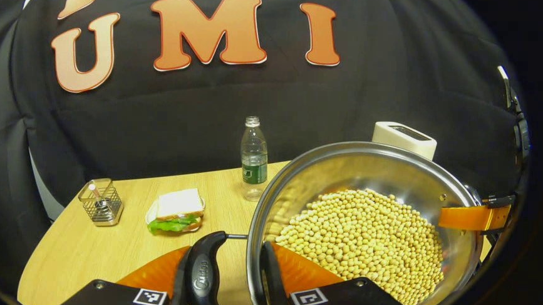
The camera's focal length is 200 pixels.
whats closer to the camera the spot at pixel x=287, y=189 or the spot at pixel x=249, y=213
the spot at pixel x=287, y=189
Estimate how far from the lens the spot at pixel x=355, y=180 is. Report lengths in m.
approximately 0.238 metres
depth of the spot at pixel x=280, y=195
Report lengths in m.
approximately 0.169 metres
